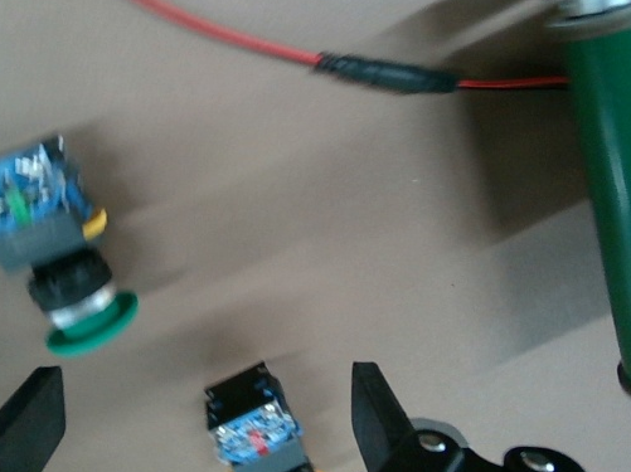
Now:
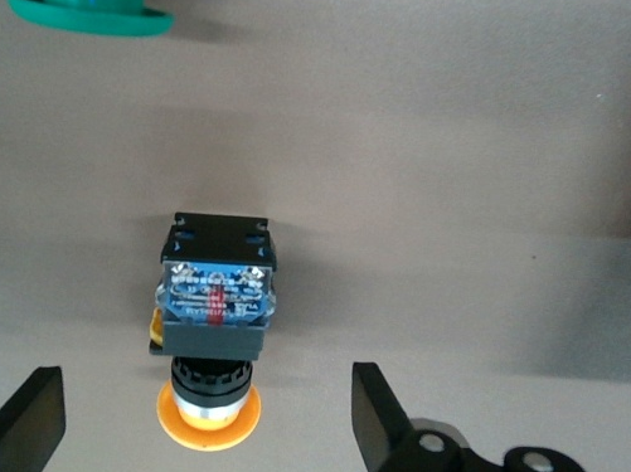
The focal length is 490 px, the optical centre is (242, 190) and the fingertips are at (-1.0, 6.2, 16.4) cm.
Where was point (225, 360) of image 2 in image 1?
[286, 471]
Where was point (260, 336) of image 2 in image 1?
[297, 445]
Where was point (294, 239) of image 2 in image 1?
[287, 364]
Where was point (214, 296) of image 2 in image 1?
[252, 437]
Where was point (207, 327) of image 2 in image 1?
[261, 458]
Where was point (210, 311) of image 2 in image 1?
[256, 447]
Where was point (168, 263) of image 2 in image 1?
[213, 431]
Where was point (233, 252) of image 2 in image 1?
[248, 402]
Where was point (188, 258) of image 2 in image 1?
[223, 422]
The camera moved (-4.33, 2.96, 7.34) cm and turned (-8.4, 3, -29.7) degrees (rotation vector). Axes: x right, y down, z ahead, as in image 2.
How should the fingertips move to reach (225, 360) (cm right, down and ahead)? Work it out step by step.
Match in image 1: (286, 471)
Lens distortion: small
Without the rotation = (286, 471) rotated by (8.4, -3, 29.7) degrees = (141, 366)
Disparity in x = 141 - 225 = -84 px
Pixels from centre = 141 - 242 = -101 px
Depth = (focal length * move right - pixels from centre * move ahead) / disparity = (490 * (-4.33) - (-101) * 7.34) / (-84) = (-2121.7 - (-741.34)) / (-84) = -1380.36 / (-84) = 16.4 cm
Right of the camera = (x - centre x) * depth / focal length = (225 - 242) * 16.4 / 490 = -0.6 cm
Down from the camera = (y - centre y) * depth / focal length = (360 - 190) * 16.4 / 490 = 5.7 cm
From the fingertips = (right, down, depth) - fingertips = (-0.6, 5.7, 16.4) - (-1.0, 6.2, 16.4) = (0.4, -0.5, 0.0) cm
Between the fingers? yes
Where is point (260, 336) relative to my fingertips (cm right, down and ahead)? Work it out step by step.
Match in image 1: (297, 445)
Lens distortion: small
Without the rotation = (297, 445) rotated by (8.4, -3, 29.7) degrees = (162, 351)
Disparity in x = 162 - 260 = -98 px
Pixels from centre = 162 - 242 = -80 px
Depth = (focal length * move right - pixels from centre * move ahead) / disparity = (490 * (-4.33) - (-80) * 7.34) / (-98) = (-2121.7 - (-587.2)) / (-98) = -1534.5 / (-98) = 15.7 cm
Right of the camera = (x - centre x) * depth / focal length = (260 - 242) * 15.7 / 490 = 0.6 cm
Down from the camera = (y - centre y) * depth / focal length = (336 - 190) * 15.7 / 490 = 4.7 cm
From the fingertips = (right, down, depth) - fingertips = (0.6, 4.7, 15.7) - (-1.0, 6.2, 16.4) = (1.6, -1.5, -0.7) cm
Between the fingers? maybe
